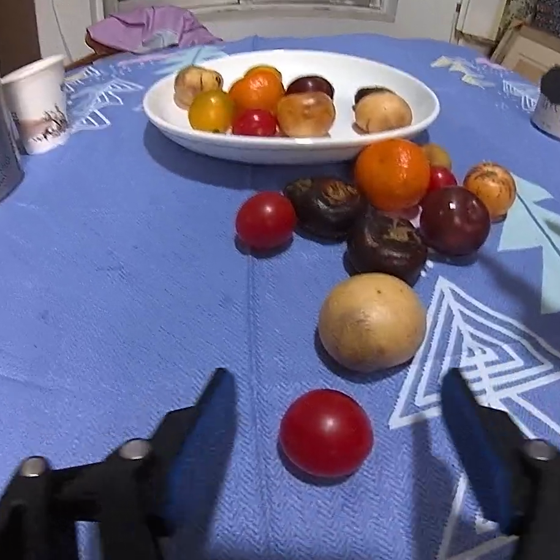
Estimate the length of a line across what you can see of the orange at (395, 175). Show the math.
Physical span ≈ 4.4 cm
Opposite edges: (355, 175), (429, 175)
Apparent span = 429 - 355 = 74 px
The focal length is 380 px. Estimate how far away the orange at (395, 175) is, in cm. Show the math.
Distance from the camera = focal length · physical span / apparent span = 380 · 4.4 / 74 = 22.6 cm
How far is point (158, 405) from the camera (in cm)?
13.1
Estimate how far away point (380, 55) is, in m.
0.520
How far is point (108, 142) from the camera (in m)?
0.272
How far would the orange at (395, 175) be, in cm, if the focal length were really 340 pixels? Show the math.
Distance from the camera = focal length · physical span / apparent span = 340 · 4.4 / 74 = 20.2 cm
